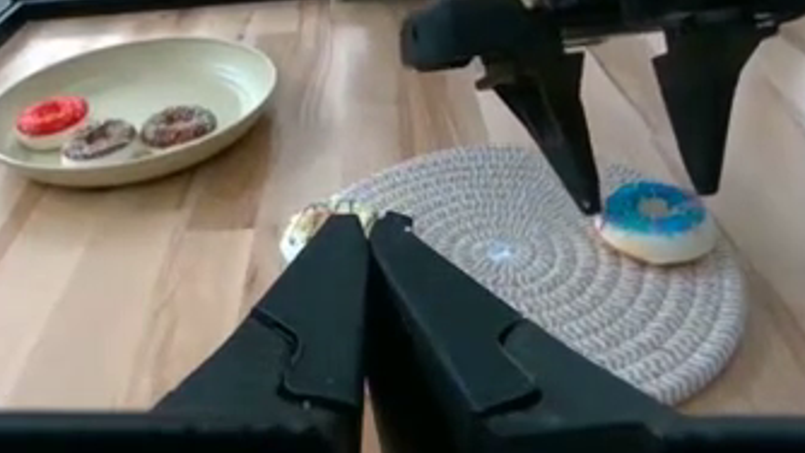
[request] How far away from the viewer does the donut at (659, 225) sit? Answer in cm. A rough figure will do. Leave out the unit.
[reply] 35
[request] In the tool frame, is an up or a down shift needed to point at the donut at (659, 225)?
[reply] down
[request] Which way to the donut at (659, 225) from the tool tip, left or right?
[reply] right
